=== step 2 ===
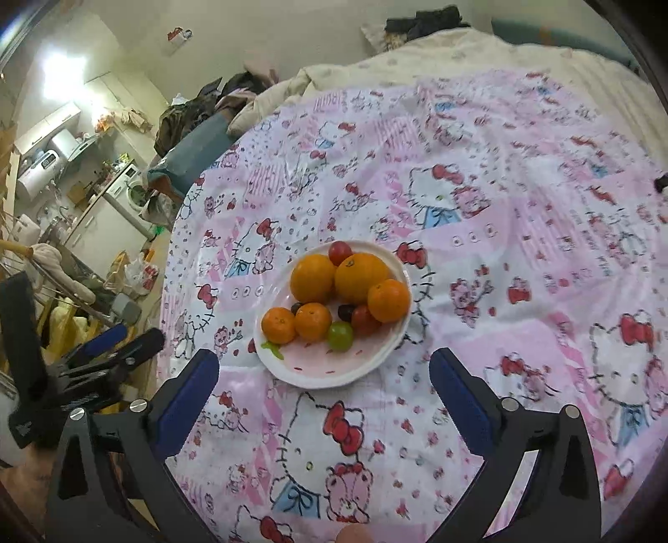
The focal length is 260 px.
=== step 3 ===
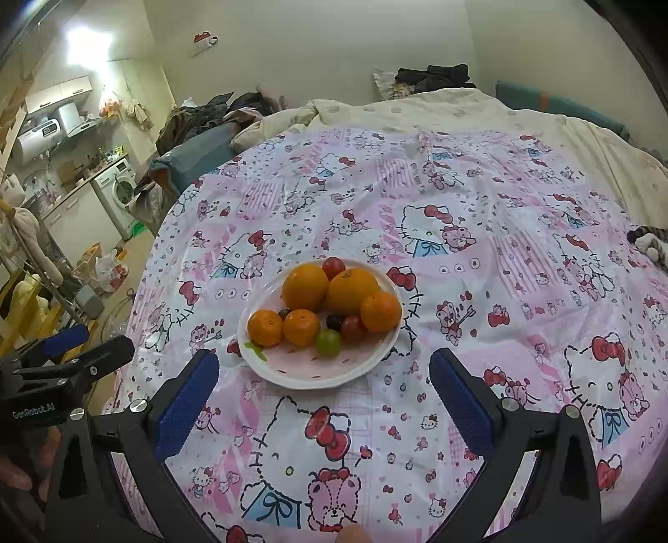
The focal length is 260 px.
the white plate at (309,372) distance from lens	26.2 cm
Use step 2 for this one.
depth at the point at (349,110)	59.3 cm
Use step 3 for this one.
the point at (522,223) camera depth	31.0 cm
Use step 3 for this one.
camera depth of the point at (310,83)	123.3 cm
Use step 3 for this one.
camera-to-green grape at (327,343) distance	27.2 cm
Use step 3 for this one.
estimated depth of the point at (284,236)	43.5 cm
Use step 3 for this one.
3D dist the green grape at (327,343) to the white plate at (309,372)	3.8 cm
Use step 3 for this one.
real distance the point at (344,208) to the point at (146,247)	203.6 cm
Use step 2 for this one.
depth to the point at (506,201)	24.9 cm
